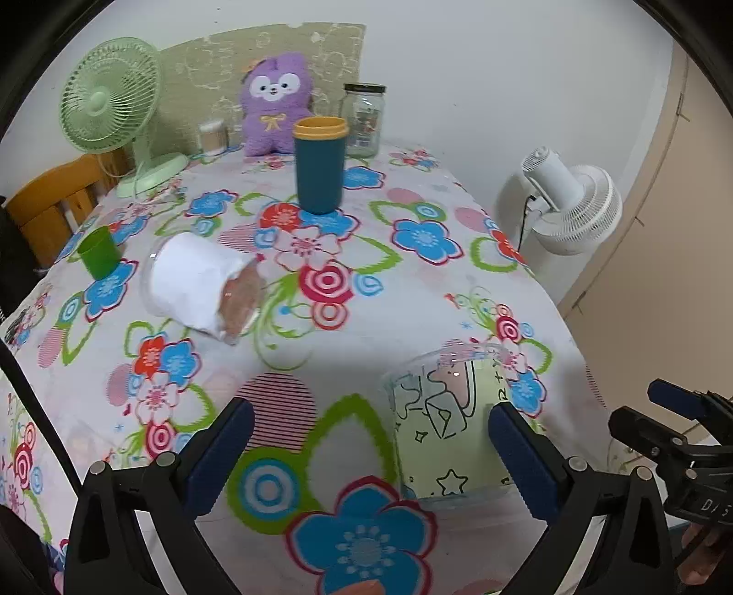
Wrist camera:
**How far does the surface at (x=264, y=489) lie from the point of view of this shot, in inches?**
I'd estimate 5.3 in.

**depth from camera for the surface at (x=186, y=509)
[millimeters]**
50 mm, roughly.

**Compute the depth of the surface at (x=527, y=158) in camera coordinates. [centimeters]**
Around 53.4 cm.

